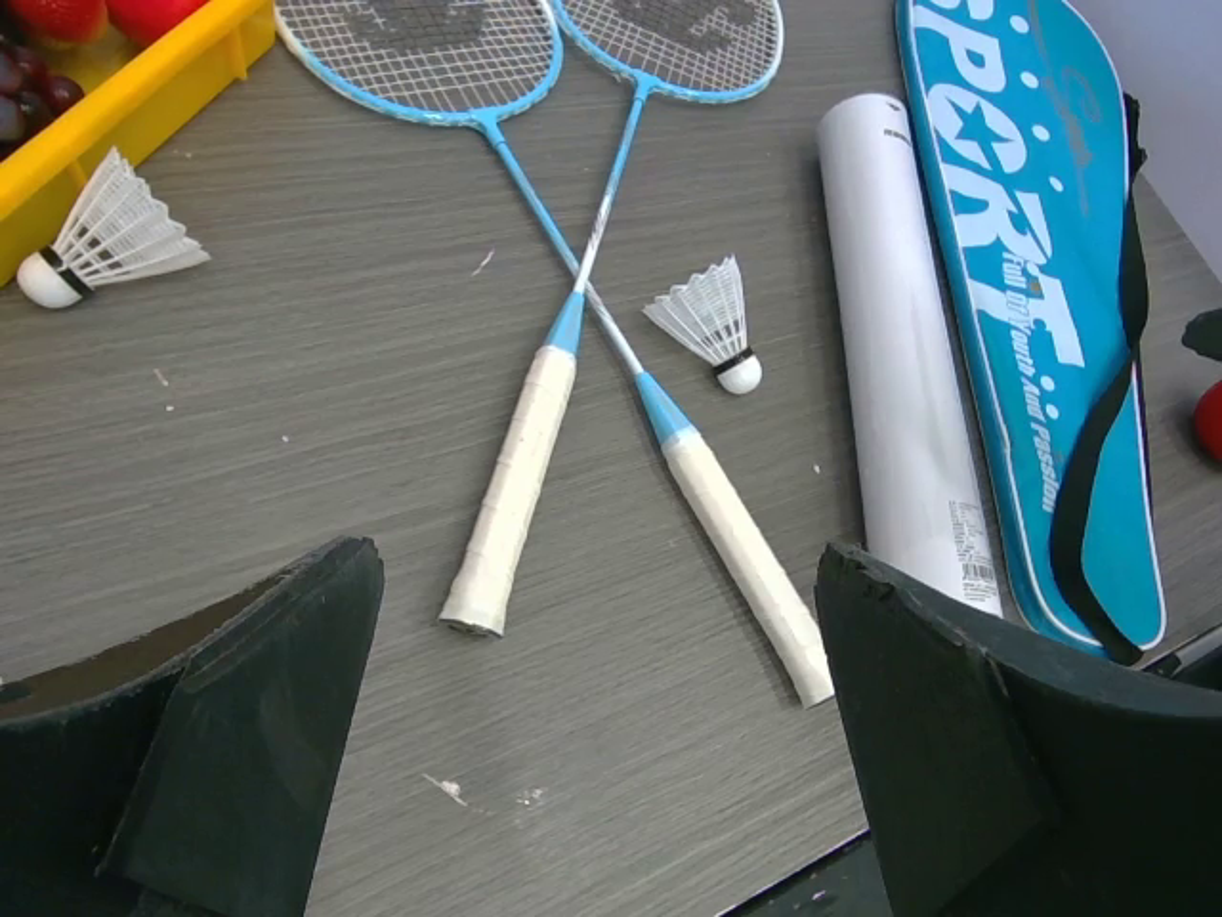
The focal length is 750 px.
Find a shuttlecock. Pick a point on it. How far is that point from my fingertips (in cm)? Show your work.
Where the fingertips would meet: at (596, 554), depth: about 14.9 cm
Shuttlecock: at (121, 237), depth: about 35.0 cm
Ahead = object depth - fingertip depth = 35.0 - 14.9 = 20.1 cm
Right of the fingertips: about -22.9 cm
Down from the fingertips: about -12.4 cm
Distance = sqrt(ahead^2 + right^2 + down^2) = sqrt(20.1^2 + (-22.9)^2 + (-12.4)^2) = 32.9 cm
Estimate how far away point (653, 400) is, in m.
0.432
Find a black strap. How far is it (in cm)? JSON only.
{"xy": [1072, 511], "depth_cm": 48.4}
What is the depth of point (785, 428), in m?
0.470
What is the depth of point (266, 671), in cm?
10.0
